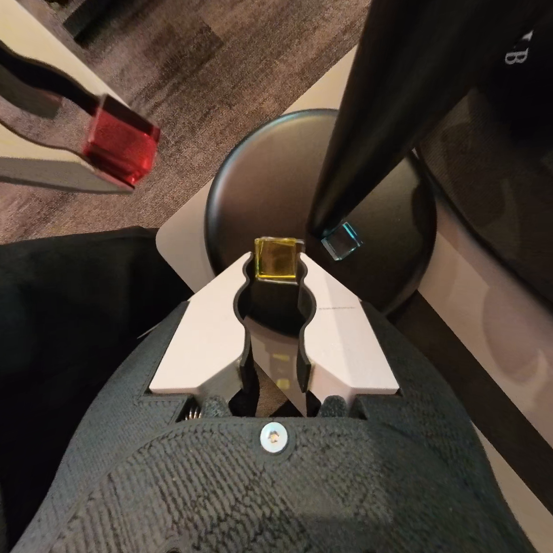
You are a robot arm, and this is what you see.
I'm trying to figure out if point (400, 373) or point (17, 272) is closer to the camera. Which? Point (400, 373)
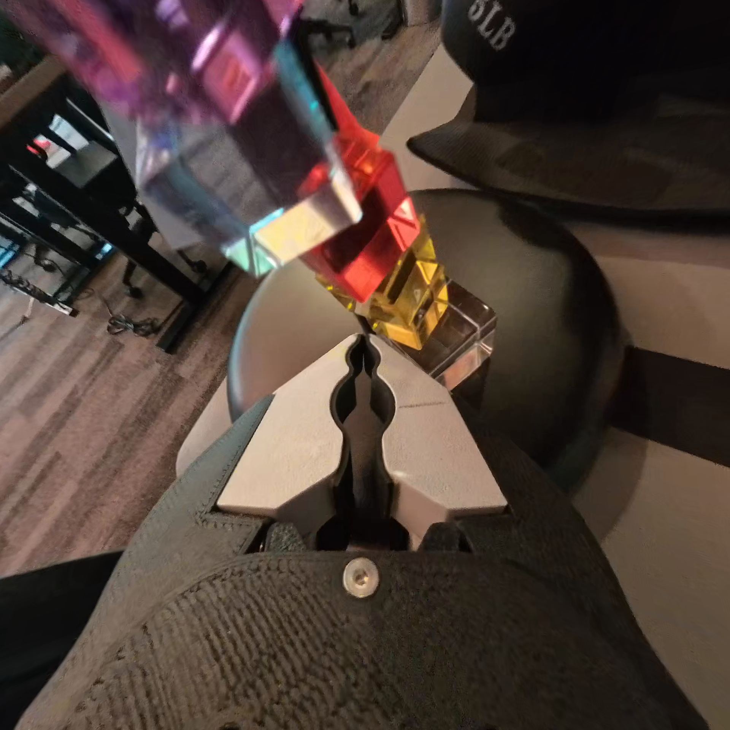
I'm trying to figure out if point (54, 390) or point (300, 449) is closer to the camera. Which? Point (300, 449)
